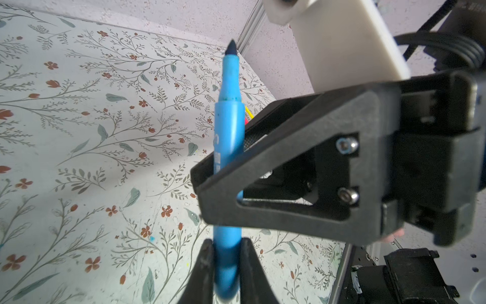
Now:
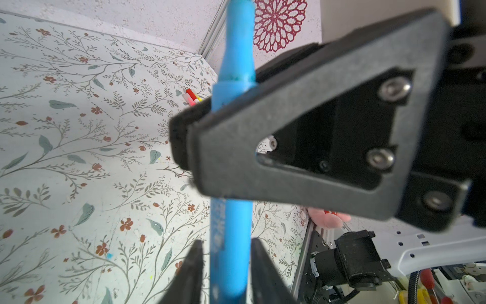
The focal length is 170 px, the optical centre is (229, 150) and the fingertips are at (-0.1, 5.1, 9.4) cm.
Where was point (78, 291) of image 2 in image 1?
[126, 266]
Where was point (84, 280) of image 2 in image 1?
[131, 257]
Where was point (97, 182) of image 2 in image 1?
[142, 169]
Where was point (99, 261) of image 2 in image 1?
[143, 242]
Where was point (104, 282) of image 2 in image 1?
[147, 262]
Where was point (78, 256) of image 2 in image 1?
[126, 235]
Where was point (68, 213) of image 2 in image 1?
[119, 195]
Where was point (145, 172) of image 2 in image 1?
[183, 163]
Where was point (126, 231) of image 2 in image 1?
[167, 217]
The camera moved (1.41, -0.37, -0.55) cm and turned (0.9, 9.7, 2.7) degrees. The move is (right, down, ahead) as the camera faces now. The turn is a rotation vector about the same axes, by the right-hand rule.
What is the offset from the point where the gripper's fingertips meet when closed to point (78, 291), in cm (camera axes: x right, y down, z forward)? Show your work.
Same point in image 1: (126, 266)
Lens distortion: small
Without the rotation = (126, 266) rotated by (-0.9, -9.7, -2.7) degrees = (87, 292)
Disparity in x = 87 - 78 = 9 px, too small to triangulate
Depth by eye ≈ 18.1 cm
Right of the camera ≈ -16.0 cm
Down from the camera ≈ 14.1 cm
Offset = (right, down, depth) - fingertips = (-16.0, 14.1, 18.1) - (-0.1, 5.1, 9.4) = (-15.9, 9.0, 8.7) cm
Between the fingers? no
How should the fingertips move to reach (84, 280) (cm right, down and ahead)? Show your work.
Same point in image 1: (131, 257)
Lens distortion: small
Without the rotation = (131, 257) rotated by (-0.9, -9.7, -2.7) degrees = (93, 280)
Disparity in x = 93 - 84 = 9 px, too small to triangulate
Depth by eye ≈ 18.8 cm
Right of the camera ≈ -15.9 cm
Down from the camera ≈ 13.5 cm
Offset = (right, down, depth) - fingertips = (-15.9, 13.5, 18.8) - (-0.1, 5.1, 9.4) = (-15.8, 8.4, 9.4) cm
Between the fingers? no
